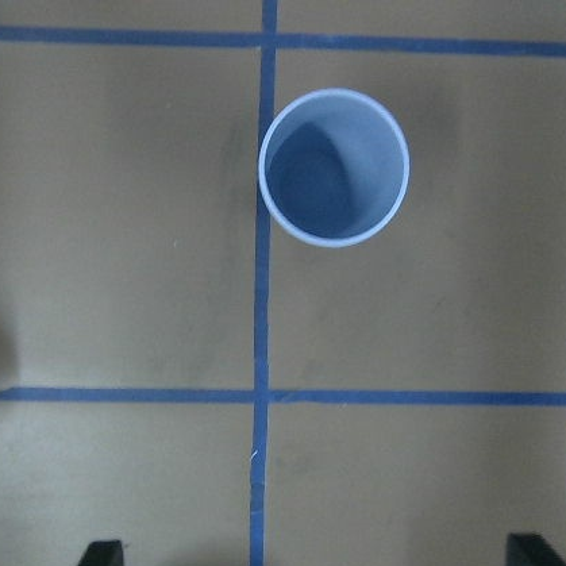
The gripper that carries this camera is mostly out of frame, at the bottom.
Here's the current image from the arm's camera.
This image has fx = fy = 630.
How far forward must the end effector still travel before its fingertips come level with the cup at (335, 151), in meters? 0.265 meters or so.
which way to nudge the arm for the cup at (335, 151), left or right Right.
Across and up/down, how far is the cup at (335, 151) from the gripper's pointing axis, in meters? Go 0.033 meters right and 0.141 meters up.
